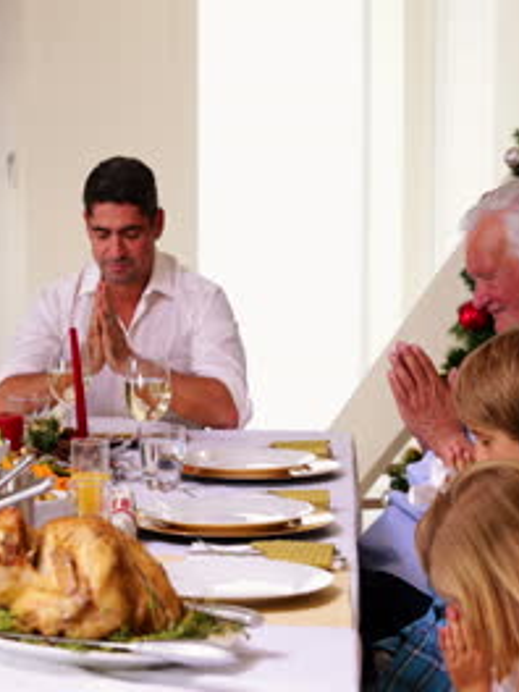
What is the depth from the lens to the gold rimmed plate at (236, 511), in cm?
226.0
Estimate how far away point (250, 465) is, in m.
2.777
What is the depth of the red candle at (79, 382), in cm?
286.4
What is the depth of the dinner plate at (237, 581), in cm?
181.2
